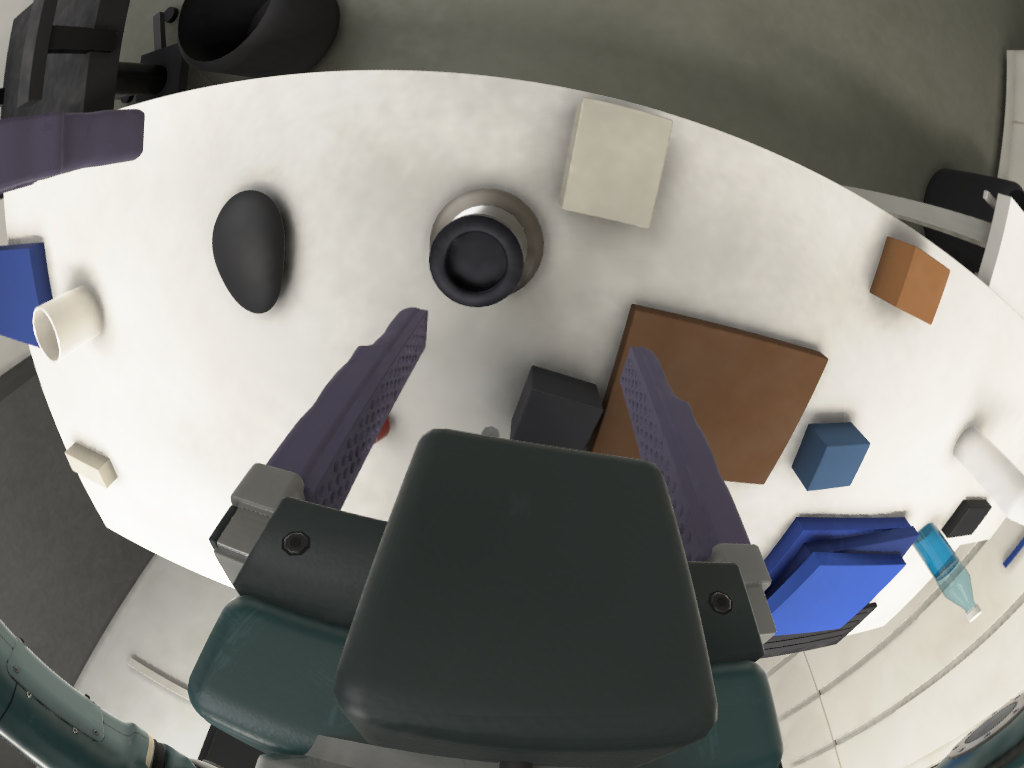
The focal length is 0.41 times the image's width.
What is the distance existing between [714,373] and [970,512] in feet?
2.79

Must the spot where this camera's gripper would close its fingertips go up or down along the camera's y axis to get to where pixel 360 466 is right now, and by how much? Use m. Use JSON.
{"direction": "down", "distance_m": 0.037}

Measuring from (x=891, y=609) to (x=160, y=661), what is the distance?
10.651ft

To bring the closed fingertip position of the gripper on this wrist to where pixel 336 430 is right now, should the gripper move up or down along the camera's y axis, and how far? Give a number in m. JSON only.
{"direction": "down", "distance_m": 0.026}

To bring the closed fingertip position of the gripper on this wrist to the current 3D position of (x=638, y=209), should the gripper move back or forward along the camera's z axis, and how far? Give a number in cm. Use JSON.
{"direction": "forward", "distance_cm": 12.5}

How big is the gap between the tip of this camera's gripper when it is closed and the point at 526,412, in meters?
0.22

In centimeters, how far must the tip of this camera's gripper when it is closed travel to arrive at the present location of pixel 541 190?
22.6

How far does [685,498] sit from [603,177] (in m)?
0.26

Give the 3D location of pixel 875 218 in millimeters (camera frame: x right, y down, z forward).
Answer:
(389, -177, 309)

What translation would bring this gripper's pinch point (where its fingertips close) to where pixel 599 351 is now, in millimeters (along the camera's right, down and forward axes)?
(79, -16, 238)

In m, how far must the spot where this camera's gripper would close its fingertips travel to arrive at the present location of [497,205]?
0.21

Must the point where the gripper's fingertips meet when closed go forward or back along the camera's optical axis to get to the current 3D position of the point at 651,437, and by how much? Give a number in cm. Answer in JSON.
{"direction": "back", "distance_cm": 4.4}

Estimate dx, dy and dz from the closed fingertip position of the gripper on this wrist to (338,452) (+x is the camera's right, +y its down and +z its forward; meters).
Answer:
(-0.045, 0.031, -0.079)

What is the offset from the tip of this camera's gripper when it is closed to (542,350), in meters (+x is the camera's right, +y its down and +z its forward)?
(0.024, -0.017, 0.240)

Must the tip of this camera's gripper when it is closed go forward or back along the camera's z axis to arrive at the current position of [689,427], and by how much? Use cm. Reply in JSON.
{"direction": "back", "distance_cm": 5.0}

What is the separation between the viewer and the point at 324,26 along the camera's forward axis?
0.72 m

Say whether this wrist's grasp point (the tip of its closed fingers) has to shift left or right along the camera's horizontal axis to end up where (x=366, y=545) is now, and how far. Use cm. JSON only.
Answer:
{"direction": "left", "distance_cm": 2.8}

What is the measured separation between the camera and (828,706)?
3.839ft

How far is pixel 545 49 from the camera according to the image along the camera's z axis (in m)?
0.83

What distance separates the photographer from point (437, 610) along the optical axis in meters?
0.03
